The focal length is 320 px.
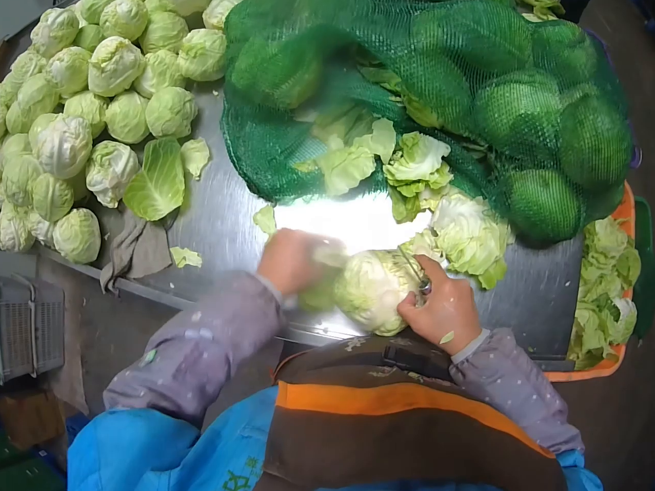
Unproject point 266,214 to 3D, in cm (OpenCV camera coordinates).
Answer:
(-10.4, -5.1, 52.4)

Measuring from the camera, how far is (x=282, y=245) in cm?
36.1

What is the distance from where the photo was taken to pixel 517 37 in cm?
32.0

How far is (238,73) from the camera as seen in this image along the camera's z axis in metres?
0.447

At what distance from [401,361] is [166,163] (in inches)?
20.82

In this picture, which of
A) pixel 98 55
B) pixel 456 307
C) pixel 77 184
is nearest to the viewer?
pixel 456 307

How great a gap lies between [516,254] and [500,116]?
24.6 centimetres

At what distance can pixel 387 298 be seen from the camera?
1.233 feet

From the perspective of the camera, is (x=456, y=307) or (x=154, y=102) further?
(x=154, y=102)

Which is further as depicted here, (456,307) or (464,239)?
(464,239)

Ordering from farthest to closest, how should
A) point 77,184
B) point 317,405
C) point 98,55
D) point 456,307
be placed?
point 77,184
point 98,55
point 456,307
point 317,405

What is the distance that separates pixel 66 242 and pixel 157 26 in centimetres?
49.8

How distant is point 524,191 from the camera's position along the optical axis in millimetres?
391

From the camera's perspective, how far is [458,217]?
0.484 metres

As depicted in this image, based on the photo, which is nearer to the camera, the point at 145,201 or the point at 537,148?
the point at 537,148

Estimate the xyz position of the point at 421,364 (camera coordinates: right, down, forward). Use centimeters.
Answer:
(10.3, 13.2, 32.1)

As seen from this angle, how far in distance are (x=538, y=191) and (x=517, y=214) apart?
0.056m

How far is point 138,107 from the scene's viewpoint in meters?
0.506

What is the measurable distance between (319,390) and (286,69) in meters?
0.439

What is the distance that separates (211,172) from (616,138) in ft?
2.177

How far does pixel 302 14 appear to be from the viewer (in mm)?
405

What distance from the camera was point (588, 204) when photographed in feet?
1.127

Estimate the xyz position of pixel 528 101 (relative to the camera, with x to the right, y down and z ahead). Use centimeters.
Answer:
(27.6, -19.4, 33.3)
